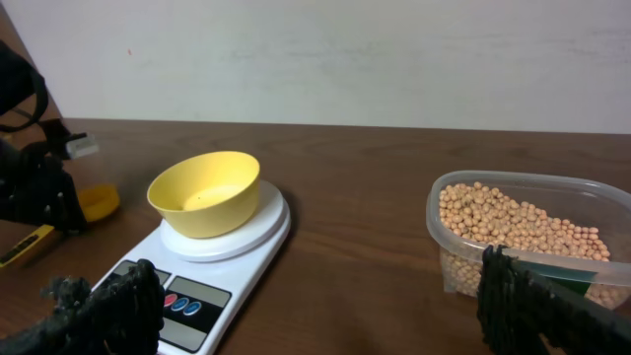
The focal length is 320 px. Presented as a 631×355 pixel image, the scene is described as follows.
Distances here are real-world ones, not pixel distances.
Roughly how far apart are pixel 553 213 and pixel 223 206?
30.9 cm

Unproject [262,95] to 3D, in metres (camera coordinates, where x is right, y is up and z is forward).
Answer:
(-0.103, 0.166, 0.659)

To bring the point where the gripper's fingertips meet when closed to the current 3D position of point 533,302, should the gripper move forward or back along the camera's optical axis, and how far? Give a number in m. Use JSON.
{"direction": "back", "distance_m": 0.021}

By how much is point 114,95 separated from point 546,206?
0.911m

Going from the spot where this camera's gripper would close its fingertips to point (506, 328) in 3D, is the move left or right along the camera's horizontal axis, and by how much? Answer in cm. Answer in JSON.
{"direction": "right", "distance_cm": 5.2}

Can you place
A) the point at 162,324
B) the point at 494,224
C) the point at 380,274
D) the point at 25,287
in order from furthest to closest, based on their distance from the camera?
the point at 25,287 → the point at 380,274 → the point at 494,224 → the point at 162,324

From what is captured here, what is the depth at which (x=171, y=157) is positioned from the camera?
23.67 inches

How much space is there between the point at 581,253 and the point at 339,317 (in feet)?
0.638

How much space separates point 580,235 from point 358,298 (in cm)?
19.0

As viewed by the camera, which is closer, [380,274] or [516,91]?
[380,274]

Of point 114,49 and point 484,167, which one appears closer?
point 484,167

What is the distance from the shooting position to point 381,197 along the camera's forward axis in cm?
41.3

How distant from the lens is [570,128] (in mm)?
503

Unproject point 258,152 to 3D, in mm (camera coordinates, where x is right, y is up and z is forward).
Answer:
(-96, 42, 572)

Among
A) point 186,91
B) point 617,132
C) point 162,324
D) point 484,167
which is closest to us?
point 162,324

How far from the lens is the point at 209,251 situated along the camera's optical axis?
1.020 feet

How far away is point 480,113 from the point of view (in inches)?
21.13

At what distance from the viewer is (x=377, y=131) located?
588 mm

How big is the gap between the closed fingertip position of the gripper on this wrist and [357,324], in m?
0.197

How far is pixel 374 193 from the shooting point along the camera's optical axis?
423 mm

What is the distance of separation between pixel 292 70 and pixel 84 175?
429 millimetres

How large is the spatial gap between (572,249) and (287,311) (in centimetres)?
23.6

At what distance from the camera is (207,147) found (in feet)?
2.024

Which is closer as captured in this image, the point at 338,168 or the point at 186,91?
the point at 338,168

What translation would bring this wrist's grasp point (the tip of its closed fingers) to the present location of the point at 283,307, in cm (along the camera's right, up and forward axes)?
(-2.6, -8.4, 19.4)

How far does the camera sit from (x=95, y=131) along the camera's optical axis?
78.1 centimetres

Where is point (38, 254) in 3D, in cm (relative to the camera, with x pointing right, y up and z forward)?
(-34.3, -9.9, 39.6)
